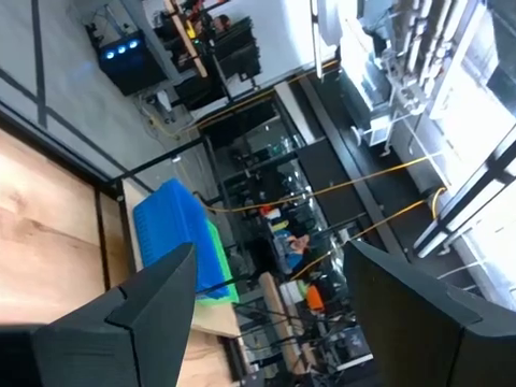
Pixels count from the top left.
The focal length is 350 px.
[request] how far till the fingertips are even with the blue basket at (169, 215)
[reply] 0.310 meters.
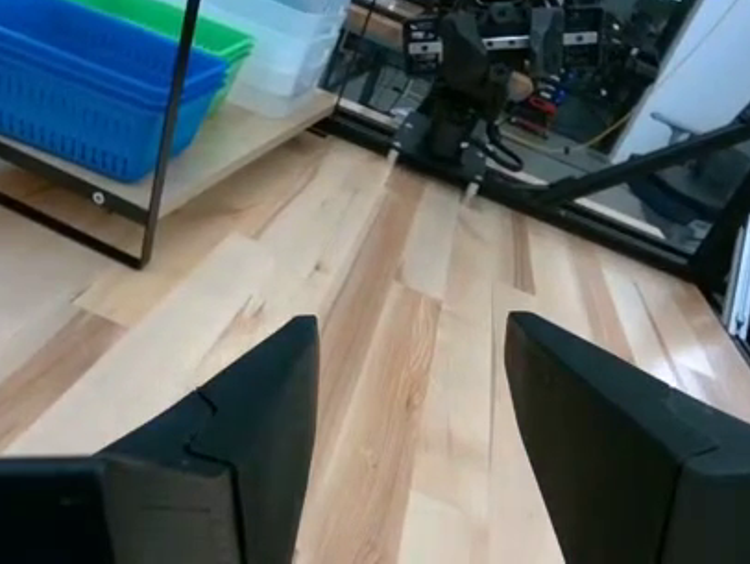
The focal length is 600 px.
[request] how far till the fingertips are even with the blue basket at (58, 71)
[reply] 0.263 meters.
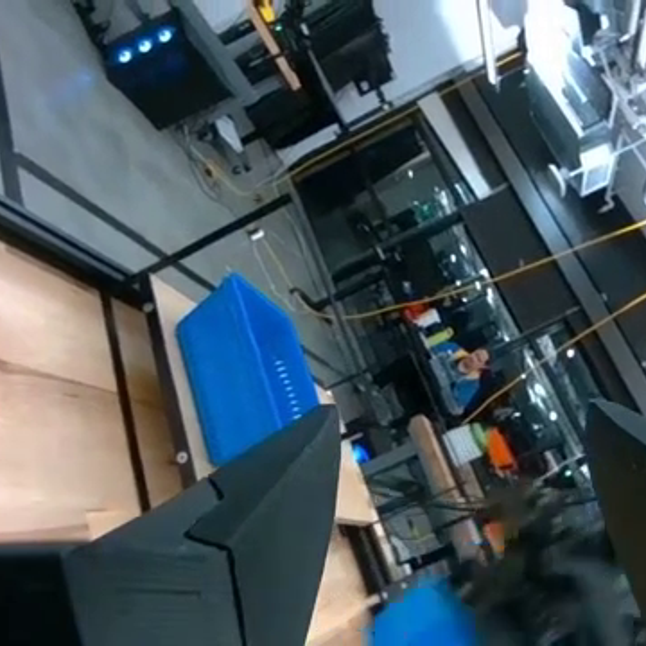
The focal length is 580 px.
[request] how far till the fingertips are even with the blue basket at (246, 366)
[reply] 0.290 meters.
